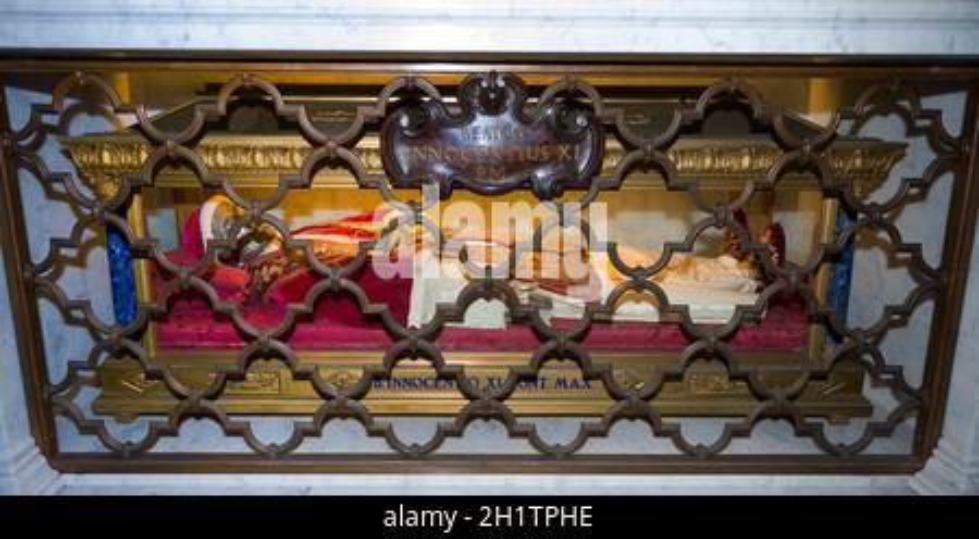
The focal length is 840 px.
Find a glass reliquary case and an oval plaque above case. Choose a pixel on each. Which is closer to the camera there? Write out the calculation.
Glass reliquary case: pixel (479, 251), depth ≈ 247.1 cm
Oval plaque above case: pixel (494, 142), depth ≈ 195.4 cm
Depths: 195.4 < 247.1
Answer: oval plaque above case
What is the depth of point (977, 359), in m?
2.066
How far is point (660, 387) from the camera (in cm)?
223.4
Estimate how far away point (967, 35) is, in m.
1.889
